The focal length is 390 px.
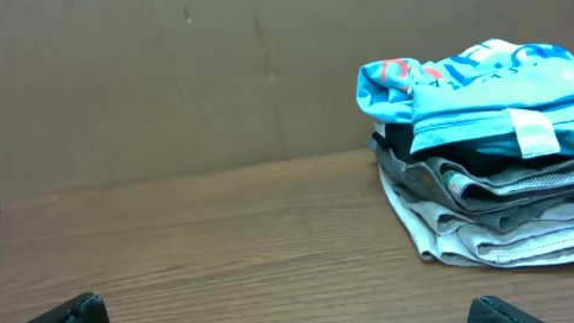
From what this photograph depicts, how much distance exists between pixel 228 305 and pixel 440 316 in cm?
18.9

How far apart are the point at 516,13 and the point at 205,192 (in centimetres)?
52.2

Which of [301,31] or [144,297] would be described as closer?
[144,297]

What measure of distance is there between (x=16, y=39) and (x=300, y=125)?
18.47 inches

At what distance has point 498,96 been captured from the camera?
1.117 ft

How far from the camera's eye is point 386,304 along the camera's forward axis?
0.326 m

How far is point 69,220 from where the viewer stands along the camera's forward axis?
0.613m

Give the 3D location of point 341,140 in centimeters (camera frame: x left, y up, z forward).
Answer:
(-9.1, 3.4, 64.1)

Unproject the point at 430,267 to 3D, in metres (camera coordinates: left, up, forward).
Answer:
(-0.133, -0.099, 0.353)

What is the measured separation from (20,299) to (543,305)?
1.741 ft

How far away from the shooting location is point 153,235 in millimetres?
513

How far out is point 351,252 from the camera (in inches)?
15.69

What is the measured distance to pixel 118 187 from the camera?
0.699 meters

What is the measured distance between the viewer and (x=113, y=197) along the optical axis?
656 mm

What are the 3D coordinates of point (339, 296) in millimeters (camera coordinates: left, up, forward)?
(-47, -122, 345)

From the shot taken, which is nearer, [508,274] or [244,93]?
[508,274]

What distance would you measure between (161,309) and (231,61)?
1.237ft

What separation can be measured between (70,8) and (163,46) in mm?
146

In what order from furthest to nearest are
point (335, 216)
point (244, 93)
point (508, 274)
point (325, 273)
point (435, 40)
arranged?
point (244, 93), point (435, 40), point (335, 216), point (325, 273), point (508, 274)

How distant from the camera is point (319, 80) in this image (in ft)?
1.978

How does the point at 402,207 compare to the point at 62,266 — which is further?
the point at 62,266

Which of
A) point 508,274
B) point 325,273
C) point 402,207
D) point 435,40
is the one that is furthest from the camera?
point 435,40

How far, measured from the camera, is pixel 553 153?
1.058 ft
